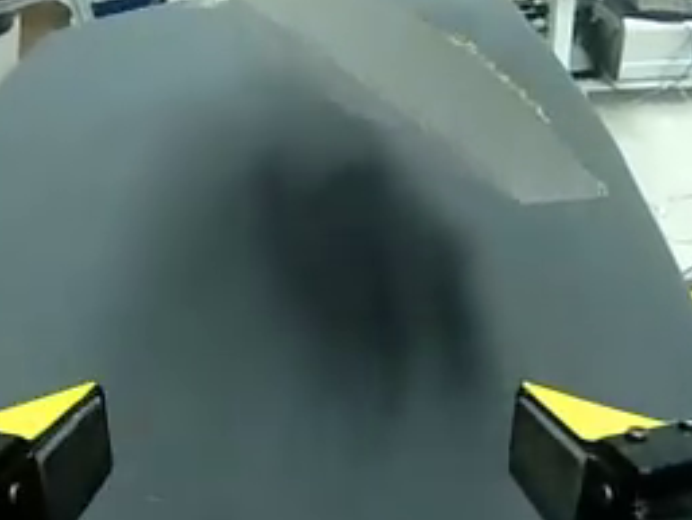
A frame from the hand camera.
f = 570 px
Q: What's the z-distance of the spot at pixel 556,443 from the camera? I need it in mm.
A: 94 mm
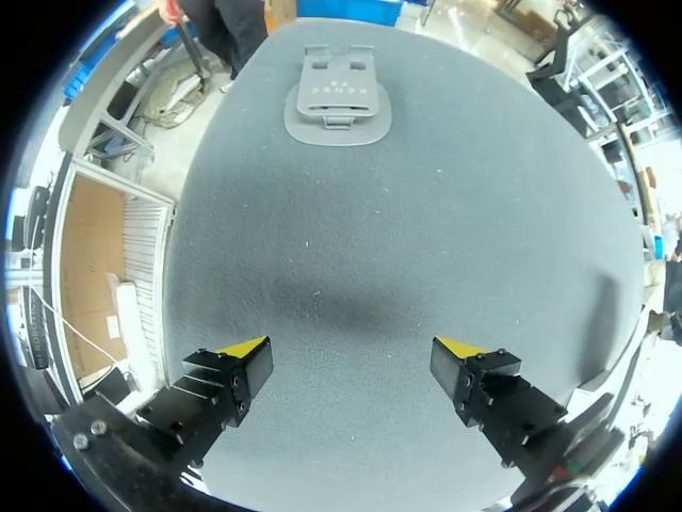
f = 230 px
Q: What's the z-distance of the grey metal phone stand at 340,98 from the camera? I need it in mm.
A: 129 mm
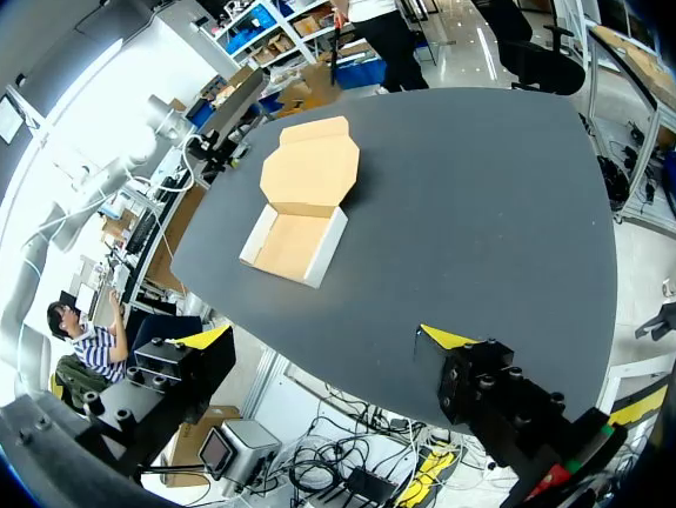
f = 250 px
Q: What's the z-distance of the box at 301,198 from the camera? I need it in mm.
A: 473 mm
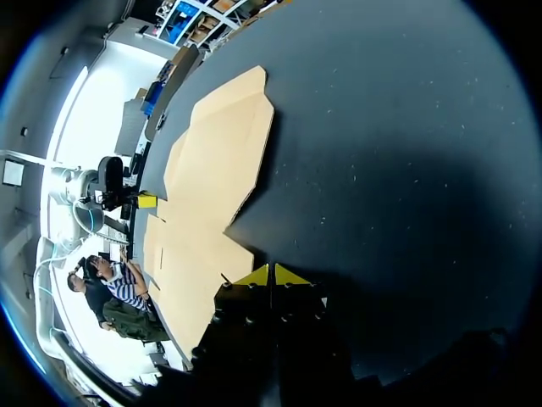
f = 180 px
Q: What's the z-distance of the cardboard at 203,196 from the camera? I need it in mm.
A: 185 mm
